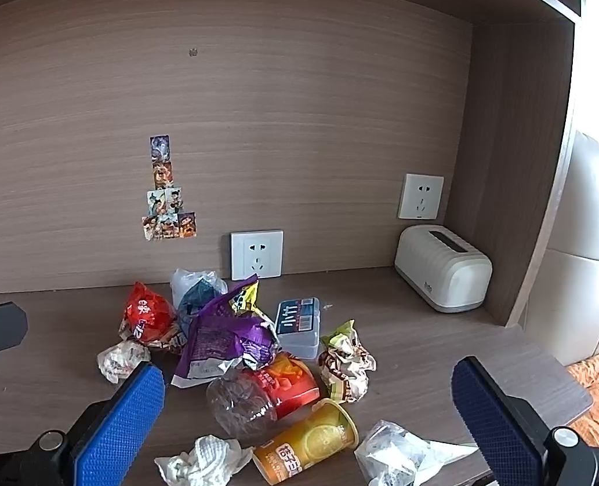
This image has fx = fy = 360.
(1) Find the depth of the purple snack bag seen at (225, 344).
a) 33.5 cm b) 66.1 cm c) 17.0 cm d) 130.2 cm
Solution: a
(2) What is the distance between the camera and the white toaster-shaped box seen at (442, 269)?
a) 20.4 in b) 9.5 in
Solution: a
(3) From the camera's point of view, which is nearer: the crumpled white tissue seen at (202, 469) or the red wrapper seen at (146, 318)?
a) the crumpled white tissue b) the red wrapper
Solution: a
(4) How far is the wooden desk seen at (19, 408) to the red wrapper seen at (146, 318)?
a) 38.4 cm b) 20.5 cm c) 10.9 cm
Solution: b
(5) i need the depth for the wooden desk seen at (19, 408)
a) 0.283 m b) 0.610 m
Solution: a
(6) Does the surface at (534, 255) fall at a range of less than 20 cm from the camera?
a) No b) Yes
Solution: a
